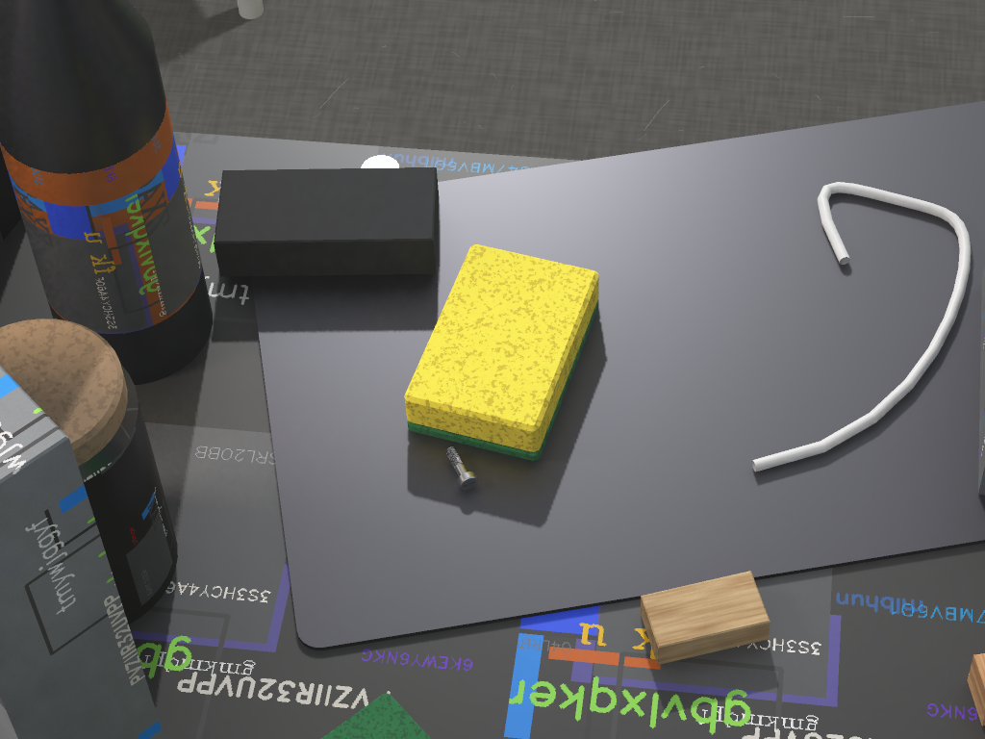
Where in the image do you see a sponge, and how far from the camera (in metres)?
[503,352], 1.048 metres

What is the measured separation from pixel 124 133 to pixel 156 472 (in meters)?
0.147

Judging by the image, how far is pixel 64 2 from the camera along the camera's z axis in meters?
0.914

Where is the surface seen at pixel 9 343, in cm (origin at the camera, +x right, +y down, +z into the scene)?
(-20.1, -1.1, 92.5)

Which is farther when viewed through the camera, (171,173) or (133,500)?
(171,173)

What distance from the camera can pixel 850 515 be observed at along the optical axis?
1.015m

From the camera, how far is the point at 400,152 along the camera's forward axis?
1.170m

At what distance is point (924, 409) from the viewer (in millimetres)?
1050

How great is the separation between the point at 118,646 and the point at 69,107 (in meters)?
0.248

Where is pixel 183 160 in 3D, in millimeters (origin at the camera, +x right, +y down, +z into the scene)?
(-163, -110, 1173)

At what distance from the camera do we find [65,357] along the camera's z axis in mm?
919

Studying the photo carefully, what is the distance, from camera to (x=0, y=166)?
1.116 meters

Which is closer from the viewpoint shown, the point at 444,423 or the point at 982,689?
the point at 982,689

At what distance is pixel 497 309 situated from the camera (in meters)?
1.064

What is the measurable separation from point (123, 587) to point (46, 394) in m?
0.107

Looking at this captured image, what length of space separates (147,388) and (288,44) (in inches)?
57.08

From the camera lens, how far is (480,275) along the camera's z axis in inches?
42.44

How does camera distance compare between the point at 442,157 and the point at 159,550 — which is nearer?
the point at 159,550
